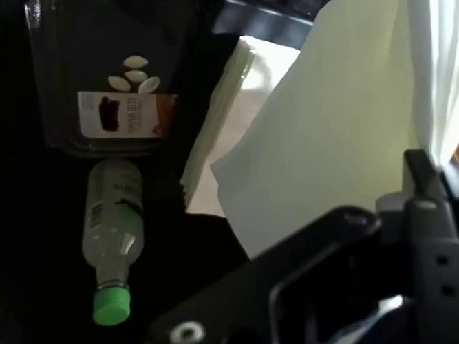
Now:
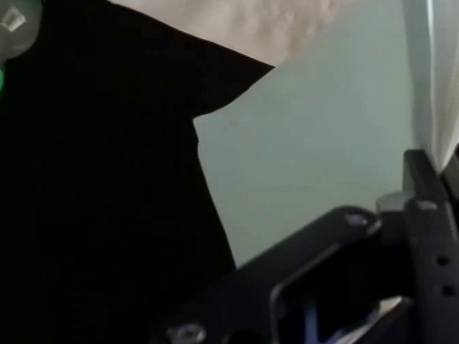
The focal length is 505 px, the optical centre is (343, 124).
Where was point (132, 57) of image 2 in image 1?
[201, 223]
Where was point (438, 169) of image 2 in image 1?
on the gripper
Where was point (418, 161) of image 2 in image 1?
on the gripper
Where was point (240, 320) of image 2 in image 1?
on the gripper
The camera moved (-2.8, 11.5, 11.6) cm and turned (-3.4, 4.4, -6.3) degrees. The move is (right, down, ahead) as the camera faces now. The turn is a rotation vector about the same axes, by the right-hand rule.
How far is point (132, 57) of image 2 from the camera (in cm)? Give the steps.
Match in image 1: (201, 223)
Lens distortion: small
With the camera's turn undone = (201, 223) rotated by (3.4, -4.4, 6.3) degrees = (151, 176)
Disparity in y = 176 − 57 = 119 px
Pixels from centre = 176 − 124 = 52 px
Depth = (focal length × move down − pixels from centre × move ahead) ÷ disparity = (505 × 11.5 − 52 × 11.6) ÷ 119 = (5807.5 − 603.2) ÷ 119 = 5204.3 ÷ 119 = 43.7 cm
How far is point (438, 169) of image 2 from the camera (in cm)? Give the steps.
Match in image 1: it moves with the camera, so can't triangulate
Depth by eye ≈ 15.1 cm
